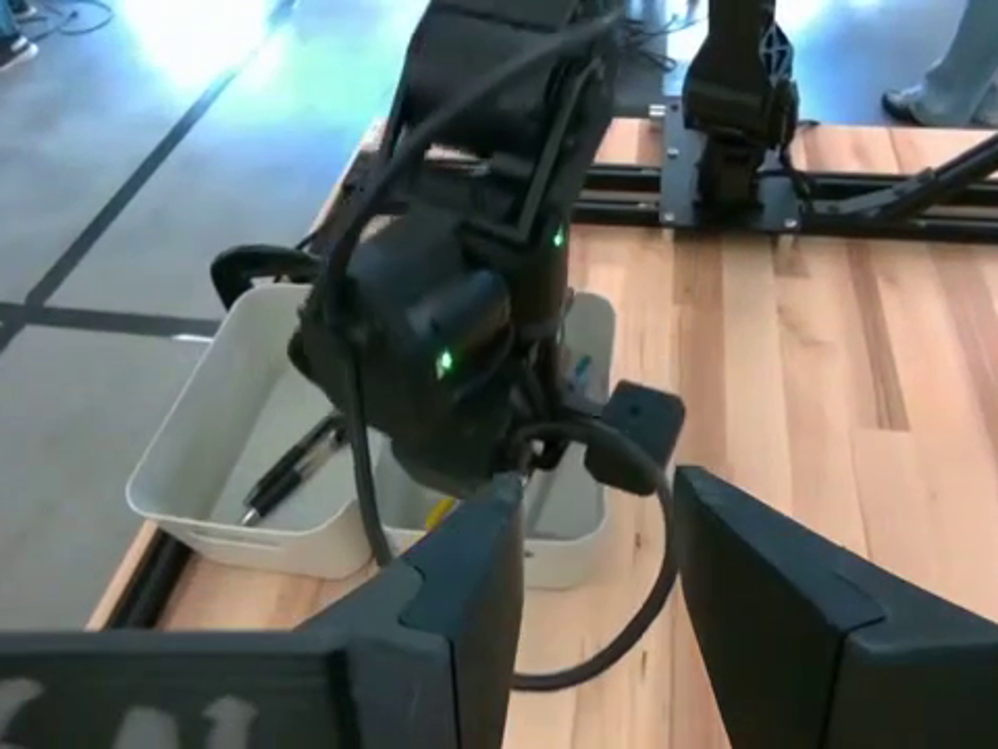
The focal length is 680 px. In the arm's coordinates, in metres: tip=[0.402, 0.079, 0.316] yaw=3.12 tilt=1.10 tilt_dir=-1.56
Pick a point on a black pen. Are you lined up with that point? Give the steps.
Black pen: pixel (287, 477)
Spot straight below the gripper: below the image
Offset right in the image ≈ -0.204 m
Offset up in the image ≈ 0.215 m
Image right, in the arm's axes = (cos(yaw), sin(yaw)) = (cos(3.12), sin(3.12)) = (-1.000, 0.022)
Image up, in the arm's axes = (-sin(yaw), cos(yaw)) = (-0.022, -1.000)
Move = offset right × image right + offset up × image up = -0.204 × (-1.000, 0.022) + 0.215 × (-0.022, -1.000) = (0.199, -0.219) m
Target = tip + move = (0.402, 0.079) + (0.199, -0.219) = (0.601, -0.140) m
Distance to move = √(0.199² + (-0.219)²) = 0.296 m
Lined up (within 0.02 m)? 0.296 ≥ 0.02, so no
